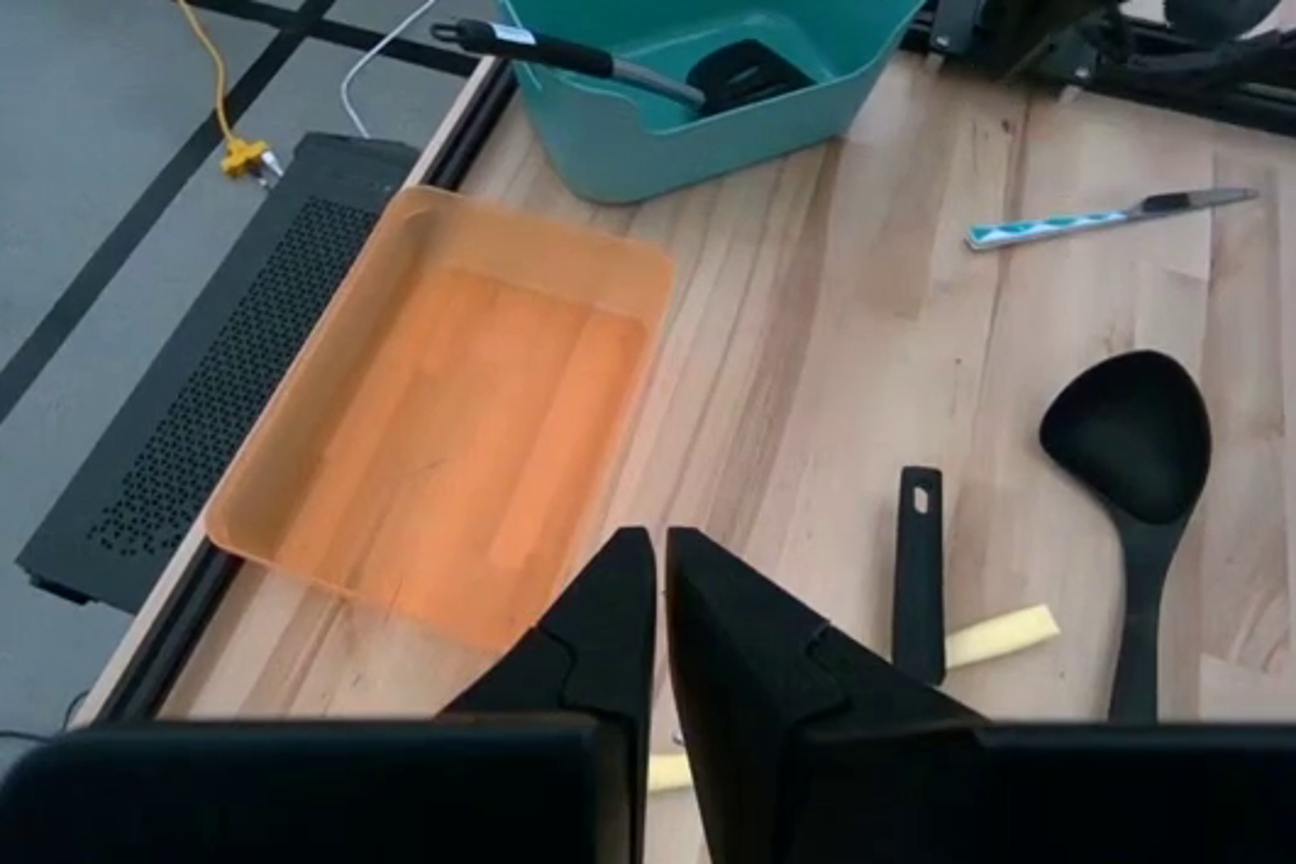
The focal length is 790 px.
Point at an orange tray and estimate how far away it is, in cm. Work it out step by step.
Position in the image: (421, 469)
Edges: (367, 601), (515, 213)
Size in the image = √((515 - 367)² + (601 - 213)²) = 415 px
True size ≈ 25.7 cm
Depth = focal length × true size / size in the image = 790 × 25.7 / 415 = 48.9 cm
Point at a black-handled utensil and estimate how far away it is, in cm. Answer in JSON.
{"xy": [740, 74], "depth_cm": 62.7}
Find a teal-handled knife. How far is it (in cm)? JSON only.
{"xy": [989, 237], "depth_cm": 55.3}
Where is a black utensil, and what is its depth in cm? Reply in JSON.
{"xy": [1126, 423], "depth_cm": 45.2}
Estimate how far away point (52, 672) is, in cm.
125.8
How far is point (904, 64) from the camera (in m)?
0.644
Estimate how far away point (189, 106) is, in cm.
182.3
